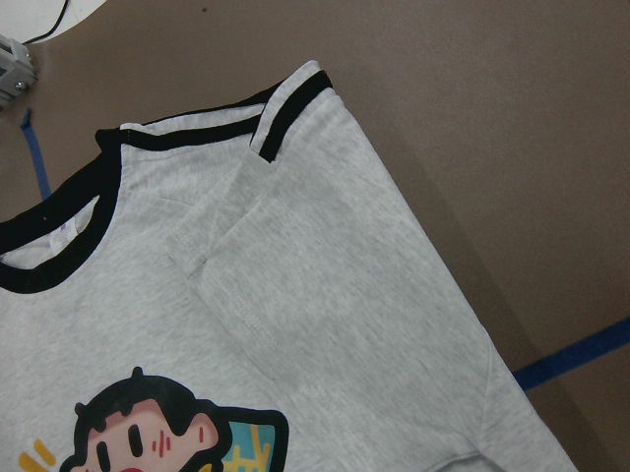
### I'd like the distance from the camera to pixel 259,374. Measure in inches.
10.5 inches

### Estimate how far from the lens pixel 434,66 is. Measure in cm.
27.2 centimeters

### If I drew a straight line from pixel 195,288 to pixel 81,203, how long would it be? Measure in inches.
5.1 inches

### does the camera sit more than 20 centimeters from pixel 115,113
yes

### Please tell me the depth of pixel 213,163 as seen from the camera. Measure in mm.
309 millimeters

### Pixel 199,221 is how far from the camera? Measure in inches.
11.7 inches

